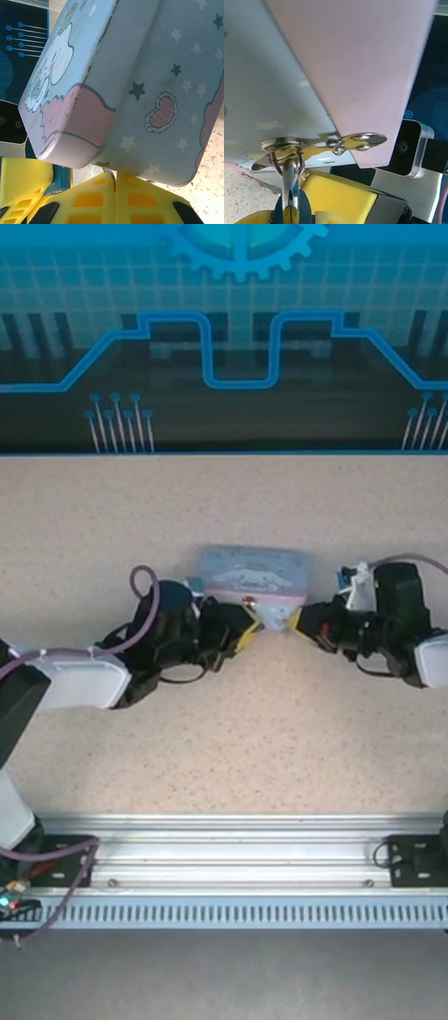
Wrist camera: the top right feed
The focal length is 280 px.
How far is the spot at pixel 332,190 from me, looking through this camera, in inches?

5.7 inches

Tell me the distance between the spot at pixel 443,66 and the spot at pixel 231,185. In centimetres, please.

60.2 centimetres

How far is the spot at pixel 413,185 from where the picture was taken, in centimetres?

21.3 centimetres

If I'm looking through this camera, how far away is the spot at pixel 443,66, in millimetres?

702 millimetres

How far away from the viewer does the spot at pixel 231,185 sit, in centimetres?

22.8 centimetres

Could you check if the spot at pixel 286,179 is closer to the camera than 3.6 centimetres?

no

